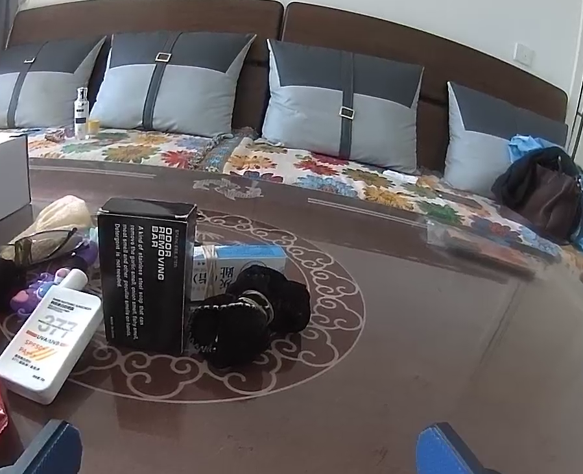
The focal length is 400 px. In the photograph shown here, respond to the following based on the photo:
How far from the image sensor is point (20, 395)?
0.20m

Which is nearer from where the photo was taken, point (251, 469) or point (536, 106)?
point (251, 469)

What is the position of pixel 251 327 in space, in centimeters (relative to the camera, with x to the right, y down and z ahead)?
(-2.6, 5.9, 25.6)

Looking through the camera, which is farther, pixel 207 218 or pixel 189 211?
pixel 207 218

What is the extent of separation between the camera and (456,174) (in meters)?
1.38

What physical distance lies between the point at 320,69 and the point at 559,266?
101.7cm

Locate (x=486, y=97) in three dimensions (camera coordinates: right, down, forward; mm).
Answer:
(770, -575, 1386)

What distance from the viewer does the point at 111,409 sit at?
0.21 metres

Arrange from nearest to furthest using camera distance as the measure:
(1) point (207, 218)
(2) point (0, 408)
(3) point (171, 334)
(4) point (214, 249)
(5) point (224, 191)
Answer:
(2) point (0, 408), (3) point (171, 334), (4) point (214, 249), (1) point (207, 218), (5) point (224, 191)

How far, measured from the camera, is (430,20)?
1.42m

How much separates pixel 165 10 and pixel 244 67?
0.44 metres

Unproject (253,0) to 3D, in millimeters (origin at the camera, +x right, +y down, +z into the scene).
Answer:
(-118, -961, 1402)

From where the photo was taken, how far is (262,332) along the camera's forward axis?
25.7cm

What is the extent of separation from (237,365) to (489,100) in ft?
5.01

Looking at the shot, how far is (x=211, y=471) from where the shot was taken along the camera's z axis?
0.604 feet

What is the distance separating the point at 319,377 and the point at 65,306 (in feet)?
0.61

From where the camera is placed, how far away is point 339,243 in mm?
500

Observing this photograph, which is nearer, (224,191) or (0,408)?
(0,408)

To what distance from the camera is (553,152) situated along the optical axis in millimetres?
1175

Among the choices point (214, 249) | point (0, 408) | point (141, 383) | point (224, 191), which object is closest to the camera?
point (0, 408)

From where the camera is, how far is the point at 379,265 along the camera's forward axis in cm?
46.4

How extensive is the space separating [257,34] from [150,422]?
1.52 m

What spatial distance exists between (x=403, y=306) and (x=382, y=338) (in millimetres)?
69
